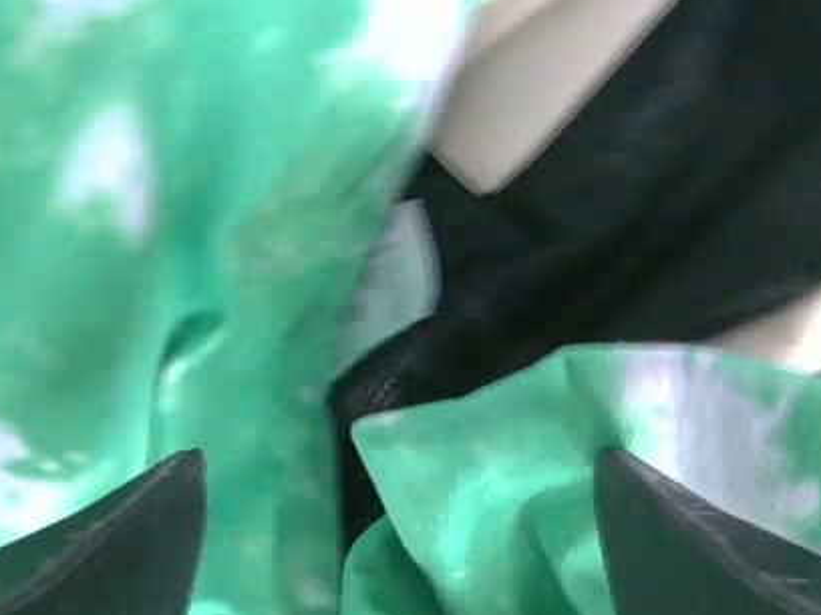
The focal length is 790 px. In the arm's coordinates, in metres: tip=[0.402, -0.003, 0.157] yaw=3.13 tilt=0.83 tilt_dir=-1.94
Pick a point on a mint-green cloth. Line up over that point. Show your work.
Mint-green cloth: pixel (103, 129)
Where the gripper would land: (316, 417)
Error right in the picture: about -0.049 m
Error up in the picture: about 0.072 m
Picture right, in the arm's axes = (cos(yaw), sin(yaw)) = (cos(3.13), sin(3.13)) = (-1.000, 0.012)
Picture up, in the arm's axes = (-sin(yaw), cos(yaw)) = (-0.012, -1.000)
Move = error right * picture right + error up * picture up = -0.049 * (-1.000, 0.012) + 0.072 * (-0.012, -1.000) = (0.048, -0.073) m
Goal = tip + move = (0.402, -0.003) + (0.048, -0.073) = (0.450, -0.076) m
Length of the move = sqrt(0.048^2 + (-0.073)^2) = 0.087 m
Lined up already (within 0.02 m)? 0.087 >= 0.02, so no
